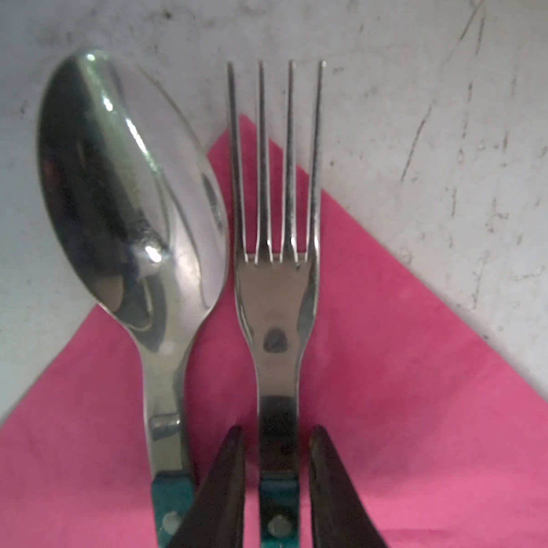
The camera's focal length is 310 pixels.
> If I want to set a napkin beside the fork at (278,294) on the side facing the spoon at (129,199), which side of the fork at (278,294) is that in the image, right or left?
Left.
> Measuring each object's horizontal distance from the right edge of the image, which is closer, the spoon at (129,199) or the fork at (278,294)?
The fork.
